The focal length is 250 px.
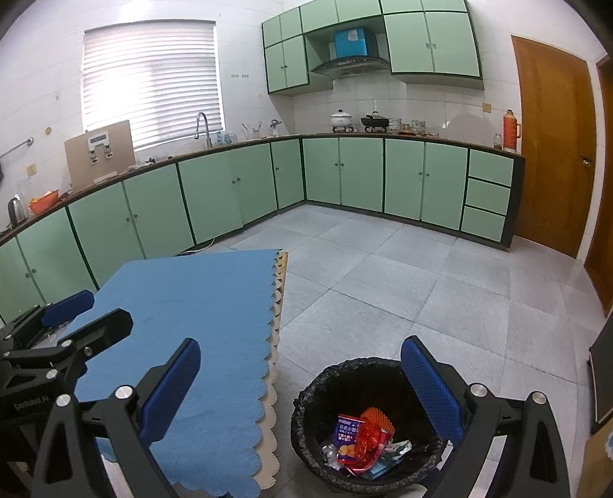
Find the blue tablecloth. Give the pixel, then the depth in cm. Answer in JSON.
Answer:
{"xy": [203, 299], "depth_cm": 49.1}

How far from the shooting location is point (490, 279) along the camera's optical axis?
127.7 centimetres

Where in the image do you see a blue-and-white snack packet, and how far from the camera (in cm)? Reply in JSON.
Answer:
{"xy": [348, 433], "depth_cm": 50.8}

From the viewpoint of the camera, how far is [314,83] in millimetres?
2255

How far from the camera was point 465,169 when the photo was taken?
5.107ft

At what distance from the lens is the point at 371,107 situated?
2312 millimetres

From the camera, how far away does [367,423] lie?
52.0cm

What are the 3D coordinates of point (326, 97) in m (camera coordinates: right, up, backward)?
(0.241, 1.825, -2.594)

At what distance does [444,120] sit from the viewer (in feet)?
6.244

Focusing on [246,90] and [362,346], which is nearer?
[362,346]

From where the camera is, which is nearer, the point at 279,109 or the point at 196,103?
the point at 196,103

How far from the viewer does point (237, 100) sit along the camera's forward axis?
7.584 ft

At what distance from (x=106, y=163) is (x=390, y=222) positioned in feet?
7.821

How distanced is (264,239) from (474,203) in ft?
5.680

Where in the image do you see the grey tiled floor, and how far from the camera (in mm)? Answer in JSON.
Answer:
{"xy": [382, 275], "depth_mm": 1431}

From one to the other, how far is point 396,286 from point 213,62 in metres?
2.668

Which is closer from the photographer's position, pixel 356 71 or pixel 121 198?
pixel 121 198

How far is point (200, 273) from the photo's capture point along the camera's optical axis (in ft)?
1.935

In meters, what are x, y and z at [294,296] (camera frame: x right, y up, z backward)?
(-0.061, -0.254, -1.313)

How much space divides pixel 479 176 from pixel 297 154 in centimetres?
175.8

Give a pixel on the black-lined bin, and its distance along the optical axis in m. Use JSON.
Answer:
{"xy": [313, 401], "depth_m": 0.479}
